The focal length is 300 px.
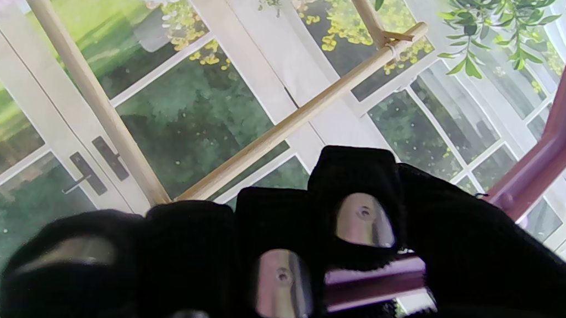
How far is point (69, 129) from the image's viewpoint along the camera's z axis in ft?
1.471

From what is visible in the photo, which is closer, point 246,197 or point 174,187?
point 246,197

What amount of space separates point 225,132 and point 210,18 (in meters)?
0.181

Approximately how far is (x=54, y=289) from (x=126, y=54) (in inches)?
18.75

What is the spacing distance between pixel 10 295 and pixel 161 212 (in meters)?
0.035

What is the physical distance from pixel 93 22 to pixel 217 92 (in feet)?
0.706

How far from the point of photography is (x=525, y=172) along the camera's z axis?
0.419 feet

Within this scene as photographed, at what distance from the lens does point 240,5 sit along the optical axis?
47.0cm

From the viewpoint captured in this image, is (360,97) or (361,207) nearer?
(361,207)

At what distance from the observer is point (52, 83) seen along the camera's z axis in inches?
17.31

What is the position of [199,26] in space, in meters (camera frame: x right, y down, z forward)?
(-0.130, -0.208, 0.460)

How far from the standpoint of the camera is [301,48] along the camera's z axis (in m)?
0.490

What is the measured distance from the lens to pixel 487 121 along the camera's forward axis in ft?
1.751

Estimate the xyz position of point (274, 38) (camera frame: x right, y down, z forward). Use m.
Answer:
(-0.015, -0.194, 0.480)

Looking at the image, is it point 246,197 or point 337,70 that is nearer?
point 246,197

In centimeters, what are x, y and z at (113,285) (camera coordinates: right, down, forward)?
(-3.7, 2.8, 6.3)

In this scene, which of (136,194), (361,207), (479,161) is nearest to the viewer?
(361,207)

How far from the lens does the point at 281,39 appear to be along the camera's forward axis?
1.585 ft

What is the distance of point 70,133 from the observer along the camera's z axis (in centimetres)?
44.9

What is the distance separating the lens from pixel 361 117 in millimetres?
507

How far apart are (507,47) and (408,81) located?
0.207m

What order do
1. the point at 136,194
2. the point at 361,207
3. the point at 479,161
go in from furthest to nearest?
the point at 479,161 → the point at 136,194 → the point at 361,207

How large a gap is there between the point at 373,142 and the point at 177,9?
377mm
